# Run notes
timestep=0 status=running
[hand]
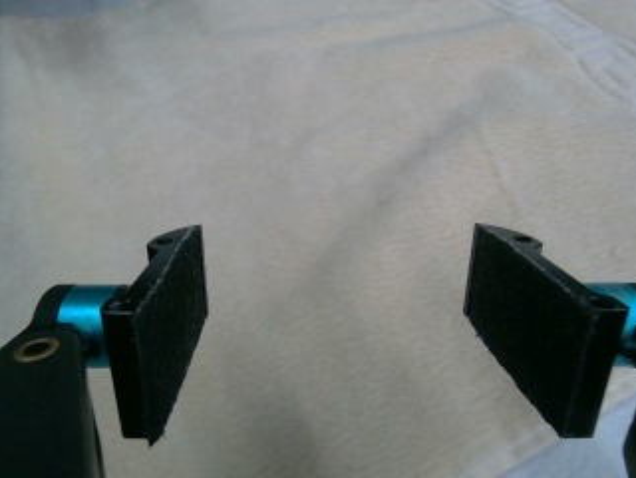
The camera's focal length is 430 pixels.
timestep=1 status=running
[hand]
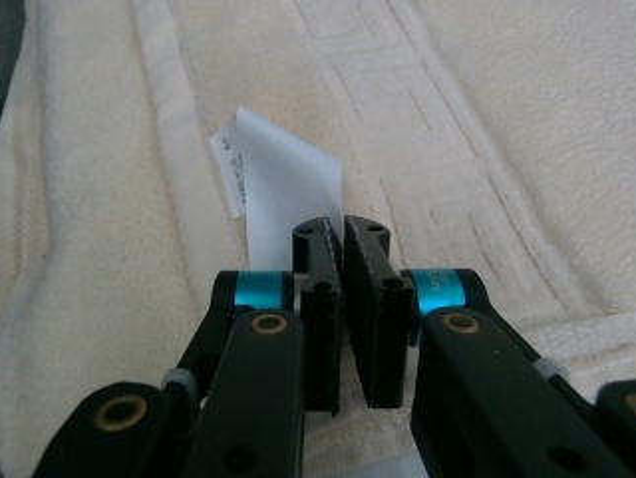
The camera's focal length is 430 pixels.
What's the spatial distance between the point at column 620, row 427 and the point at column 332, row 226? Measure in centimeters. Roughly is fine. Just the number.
8
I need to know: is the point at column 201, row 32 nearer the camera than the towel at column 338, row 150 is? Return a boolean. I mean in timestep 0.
false
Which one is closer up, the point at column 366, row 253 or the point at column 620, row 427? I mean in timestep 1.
point at column 620, row 427
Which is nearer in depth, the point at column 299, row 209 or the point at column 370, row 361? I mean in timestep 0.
point at column 370, row 361
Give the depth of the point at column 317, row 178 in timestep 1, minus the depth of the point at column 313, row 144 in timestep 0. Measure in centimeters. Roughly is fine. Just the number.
-9
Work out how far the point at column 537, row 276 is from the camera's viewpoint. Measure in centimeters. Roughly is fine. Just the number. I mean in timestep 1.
15
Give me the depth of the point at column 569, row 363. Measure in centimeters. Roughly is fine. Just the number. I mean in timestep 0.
7
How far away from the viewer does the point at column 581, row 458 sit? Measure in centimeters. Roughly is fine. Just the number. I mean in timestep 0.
14
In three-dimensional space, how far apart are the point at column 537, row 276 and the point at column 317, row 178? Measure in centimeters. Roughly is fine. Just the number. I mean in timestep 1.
8
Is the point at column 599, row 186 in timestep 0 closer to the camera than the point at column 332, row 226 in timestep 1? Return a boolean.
false
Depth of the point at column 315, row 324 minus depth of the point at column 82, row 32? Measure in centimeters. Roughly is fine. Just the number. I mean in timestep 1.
-13
